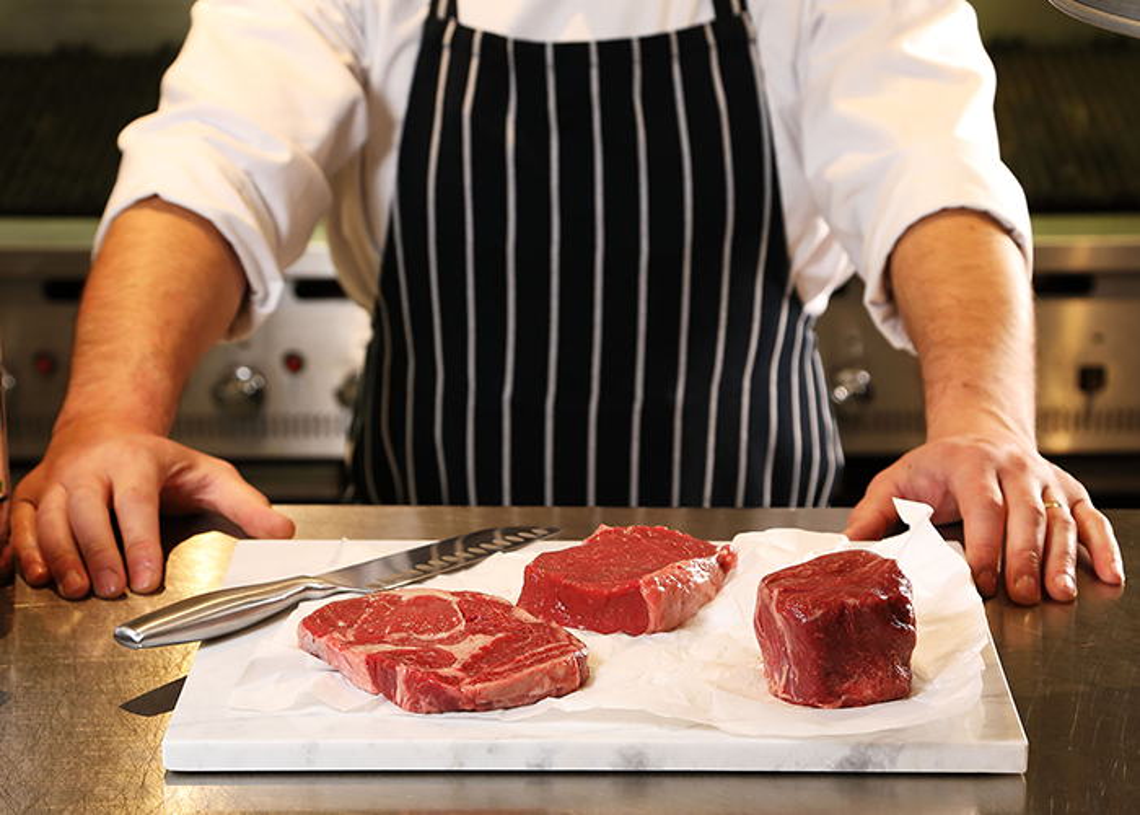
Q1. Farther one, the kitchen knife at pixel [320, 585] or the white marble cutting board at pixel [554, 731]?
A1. the kitchen knife

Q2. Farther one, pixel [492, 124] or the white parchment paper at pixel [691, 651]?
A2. pixel [492, 124]

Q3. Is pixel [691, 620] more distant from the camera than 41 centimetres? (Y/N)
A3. Y

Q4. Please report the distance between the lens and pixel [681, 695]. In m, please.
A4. approximately 0.816 metres

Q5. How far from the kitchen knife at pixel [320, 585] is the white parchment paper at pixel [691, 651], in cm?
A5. approximately 19.8 centimetres

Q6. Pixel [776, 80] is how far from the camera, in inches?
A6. approximately 53.6 inches

